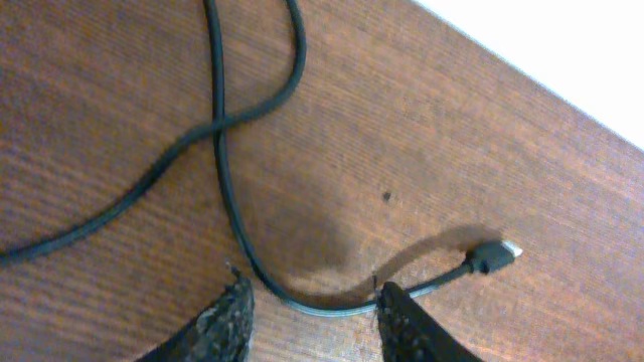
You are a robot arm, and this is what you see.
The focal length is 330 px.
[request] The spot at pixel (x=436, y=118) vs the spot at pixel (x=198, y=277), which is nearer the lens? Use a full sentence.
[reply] Between the spot at pixel (x=436, y=118) and the spot at pixel (x=198, y=277), the lens is nearest to the spot at pixel (x=198, y=277).
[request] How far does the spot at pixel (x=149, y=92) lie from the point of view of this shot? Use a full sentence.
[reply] The spot at pixel (x=149, y=92) is at a depth of 9.5 cm.
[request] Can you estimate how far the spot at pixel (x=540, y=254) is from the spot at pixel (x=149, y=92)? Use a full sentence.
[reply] The segment joining the spot at pixel (x=149, y=92) and the spot at pixel (x=540, y=254) has a length of 16.3 cm.
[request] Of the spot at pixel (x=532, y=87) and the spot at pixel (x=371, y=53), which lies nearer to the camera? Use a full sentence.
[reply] Out of the spot at pixel (x=532, y=87) and the spot at pixel (x=371, y=53), closest to the camera is the spot at pixel (x=371, y=53).
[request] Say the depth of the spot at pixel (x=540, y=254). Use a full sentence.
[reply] From the lens, the spot at pixel (x=540, y=254) is about 14.0 cm away.
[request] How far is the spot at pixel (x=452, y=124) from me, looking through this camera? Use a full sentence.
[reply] The distance from the camera to the spot at pixel (x=452, y=124) is 12.9 cm.
